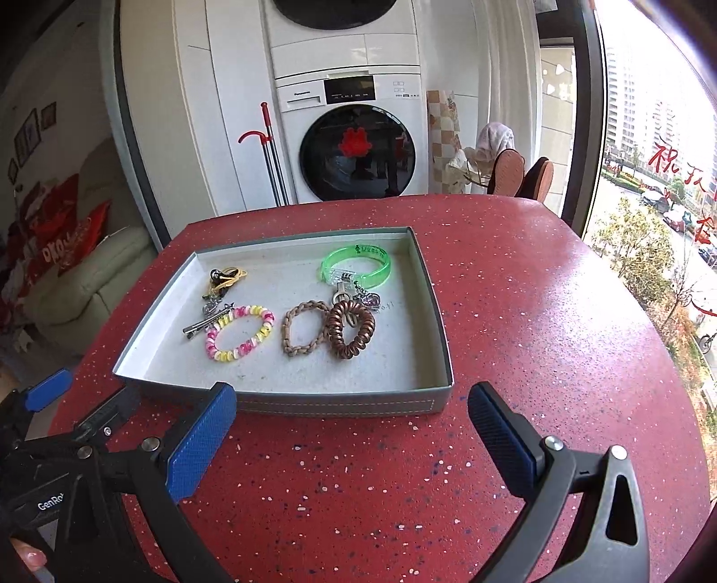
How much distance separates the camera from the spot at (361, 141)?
~99.1 cm
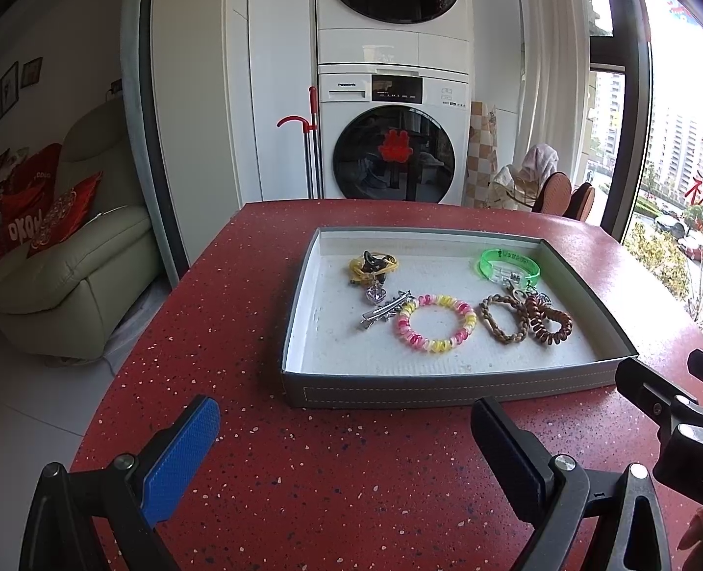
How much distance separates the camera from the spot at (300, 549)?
~11.1 cm
